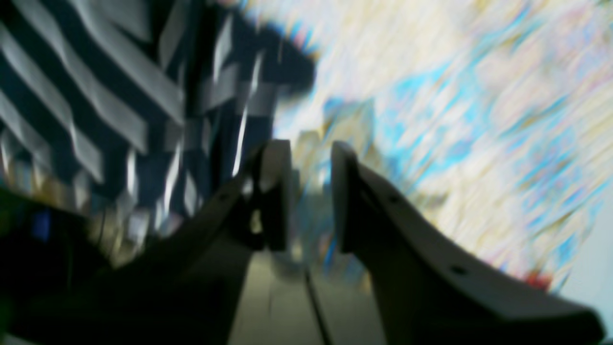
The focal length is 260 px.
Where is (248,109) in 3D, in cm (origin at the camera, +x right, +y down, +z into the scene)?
(-4.2, -4.5, 18.7)

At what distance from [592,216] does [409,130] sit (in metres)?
0.22

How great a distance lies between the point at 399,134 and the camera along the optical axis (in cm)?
20.8

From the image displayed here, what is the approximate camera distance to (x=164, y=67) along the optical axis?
0.570 ft

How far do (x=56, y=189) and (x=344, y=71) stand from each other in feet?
0.70

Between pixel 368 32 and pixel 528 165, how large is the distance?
0.605ft

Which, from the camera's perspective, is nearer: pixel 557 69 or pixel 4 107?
pixel 4 107

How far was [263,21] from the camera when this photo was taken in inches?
7.09

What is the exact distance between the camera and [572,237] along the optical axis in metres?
0.26

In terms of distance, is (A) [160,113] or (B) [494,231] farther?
(B) [494,231]

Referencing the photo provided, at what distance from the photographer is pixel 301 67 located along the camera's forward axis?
188 millimetres

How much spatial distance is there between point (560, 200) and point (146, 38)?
1.208 feet

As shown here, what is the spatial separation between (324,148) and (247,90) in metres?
0.07

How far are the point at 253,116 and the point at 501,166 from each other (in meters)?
0.21

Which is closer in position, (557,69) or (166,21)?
(166,21)

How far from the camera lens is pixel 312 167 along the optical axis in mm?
201

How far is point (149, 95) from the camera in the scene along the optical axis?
175 millimetres

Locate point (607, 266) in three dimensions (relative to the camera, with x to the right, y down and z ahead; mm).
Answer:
(318, 98, 271)

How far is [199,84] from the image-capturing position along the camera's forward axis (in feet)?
0.59

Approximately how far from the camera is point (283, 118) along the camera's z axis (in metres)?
0.19

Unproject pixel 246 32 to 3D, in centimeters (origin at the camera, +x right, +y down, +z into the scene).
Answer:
(-4.1, -9.6, 17.9)
